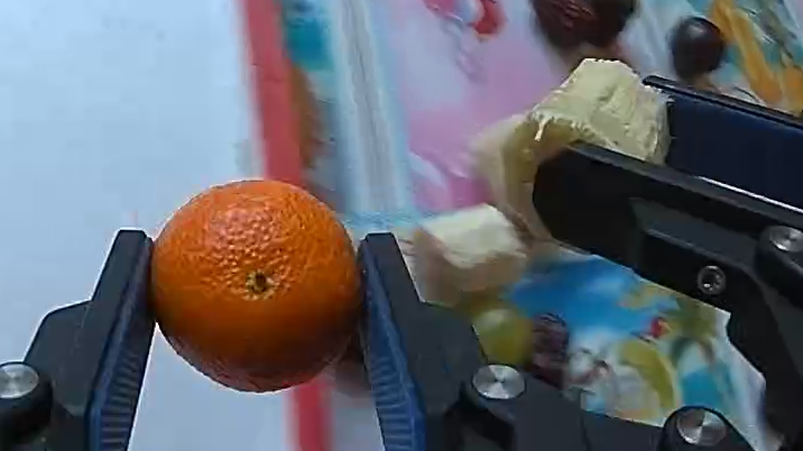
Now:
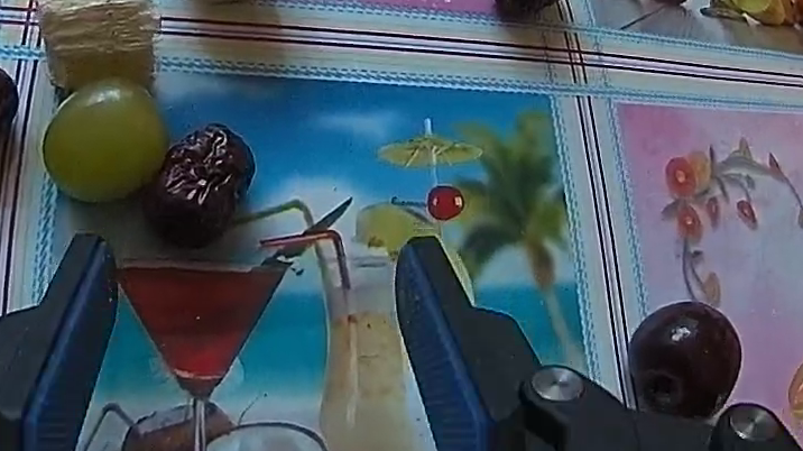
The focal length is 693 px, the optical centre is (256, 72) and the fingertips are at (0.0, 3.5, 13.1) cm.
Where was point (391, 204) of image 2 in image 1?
[632, 336]
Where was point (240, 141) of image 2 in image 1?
[560, 320]
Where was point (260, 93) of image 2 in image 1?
[548, 277]
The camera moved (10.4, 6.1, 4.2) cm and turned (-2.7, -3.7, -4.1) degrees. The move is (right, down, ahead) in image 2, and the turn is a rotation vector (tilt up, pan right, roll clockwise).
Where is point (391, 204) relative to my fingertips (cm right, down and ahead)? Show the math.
In image 1: (632, 336)
Lens distortion: too large to triangulate
Depth ≈ 15.2 cm
Right of the camera ≈ 3.1 cm
Down from the camera ≈ 3.0 cm
From the fingertips = (right, down, depth) - fingertips = (3.1, 3.0, 15.2) - (0.0, 3.5, 13.1) = (3.1, -0.5, 2.1) cm
Between the fingers? no
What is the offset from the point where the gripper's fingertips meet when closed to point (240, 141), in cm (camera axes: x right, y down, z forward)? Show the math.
In image 1: (560, 320)
Lens distortion: too large to triangulate
Depth ≈ 14.0 cm
Right of the camera = (x - centre x) * depth / focal length = (240 - 256) * 14.0 / 693 = -0.3 cm
Down from the camera = (y - centre y) * depth / focal length = (141 - 72) * 14.0 / 693 = 1.4 cm
From the fingertips = (right, down, depth) - fingertips = (-0.3, 1.4, 14.0) - (0.0, 3.5, 13.1) = (-0.3, -2.1, 0.9) cm
Between the fingers? maybe
